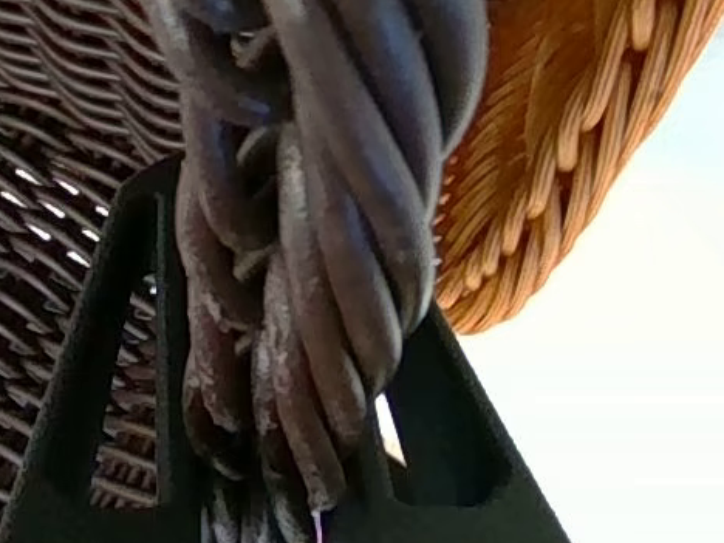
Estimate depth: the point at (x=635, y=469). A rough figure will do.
41 cm.
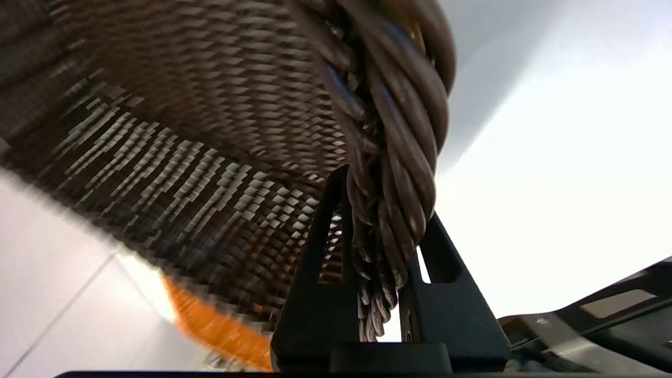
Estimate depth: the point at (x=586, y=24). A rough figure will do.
20 cm.
